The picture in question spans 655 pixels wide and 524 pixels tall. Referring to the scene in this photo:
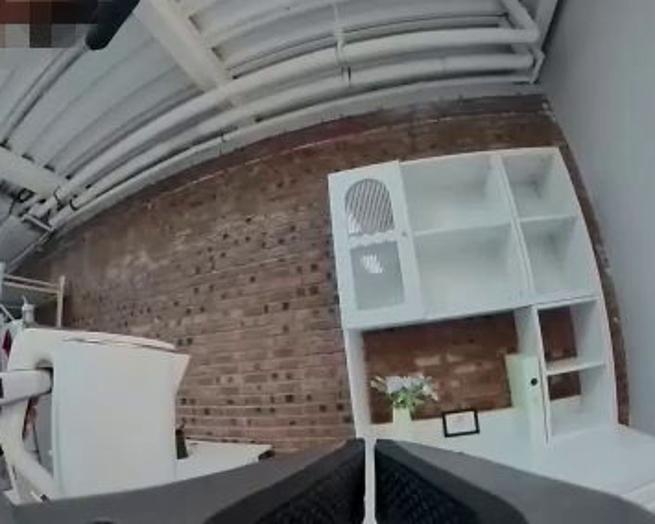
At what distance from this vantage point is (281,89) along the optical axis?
5.233 ft

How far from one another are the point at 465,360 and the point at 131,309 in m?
2.228

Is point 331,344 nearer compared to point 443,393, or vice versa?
point 443,393

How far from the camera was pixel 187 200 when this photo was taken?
1.968 m

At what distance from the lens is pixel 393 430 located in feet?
3.171

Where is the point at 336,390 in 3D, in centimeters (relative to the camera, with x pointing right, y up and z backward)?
(3.5, -63.0, -127.8)

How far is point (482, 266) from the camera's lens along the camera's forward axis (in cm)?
117.2

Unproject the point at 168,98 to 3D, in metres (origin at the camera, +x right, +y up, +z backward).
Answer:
(-1.204, 1.243, -1.880)

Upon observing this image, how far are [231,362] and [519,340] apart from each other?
4.892 ft

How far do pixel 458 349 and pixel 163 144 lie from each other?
2.222 meters

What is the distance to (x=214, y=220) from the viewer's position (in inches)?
71.60

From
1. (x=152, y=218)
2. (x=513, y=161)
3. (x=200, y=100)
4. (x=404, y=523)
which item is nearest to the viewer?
(x=404, y=523)

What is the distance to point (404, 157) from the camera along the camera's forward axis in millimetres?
1538

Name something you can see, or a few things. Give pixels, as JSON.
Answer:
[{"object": "kettle", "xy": [106, 408]}]

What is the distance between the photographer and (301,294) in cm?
147.9

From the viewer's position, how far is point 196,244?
1.812 m

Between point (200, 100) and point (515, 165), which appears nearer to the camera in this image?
point (515, 165)

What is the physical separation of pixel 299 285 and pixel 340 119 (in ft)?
3.680
